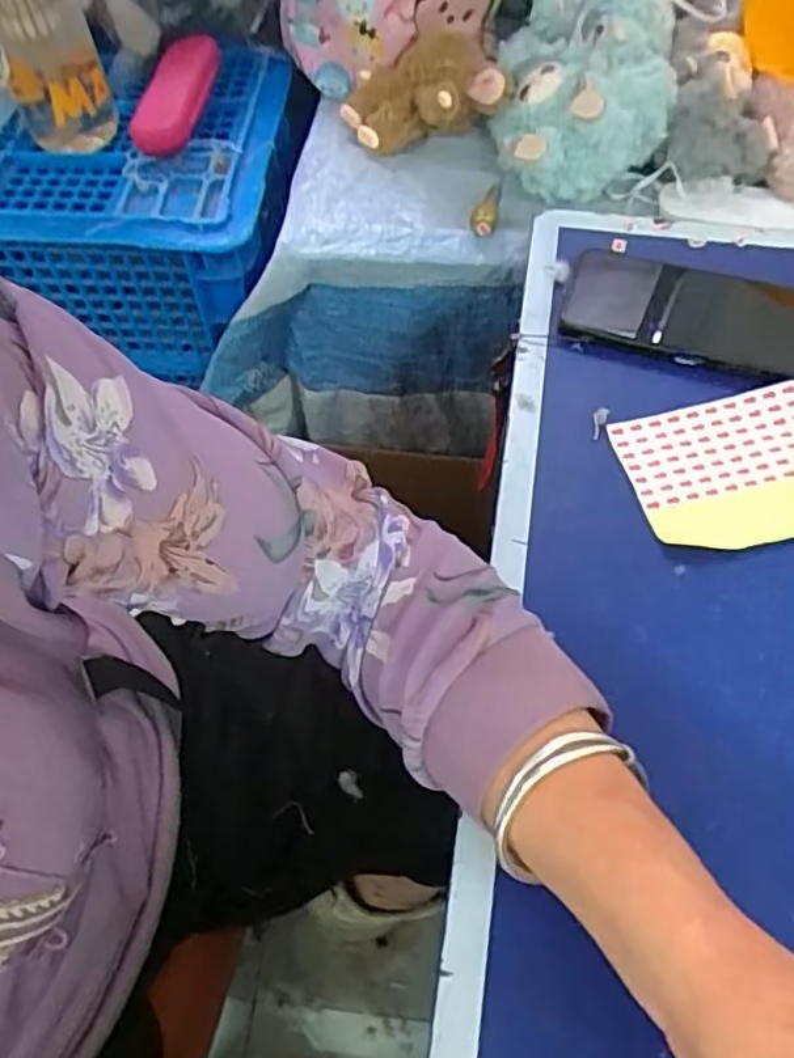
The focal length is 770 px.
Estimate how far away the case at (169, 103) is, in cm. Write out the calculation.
Endpoints: (208, 35), (147, 156)
True size ≈ 11.3 cm
Size in pixels = √((208 - 147)² + (156 - 35)²) = 136 px
Distance from the camera = focal length · true size / size in pixels = 770 · 11.3 / 136 = 64.0 cm
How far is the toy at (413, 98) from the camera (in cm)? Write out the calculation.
Endpoints: (357, 141), (486, 53)
True size ≈ 12.9 cm
Size in pixels = √((486 - 357)² + (141 - 53)²) = 156 px
Distance from the camera = focal length · true size / size in pixels = 770 · 12.9 / 156 = 63.7 cm
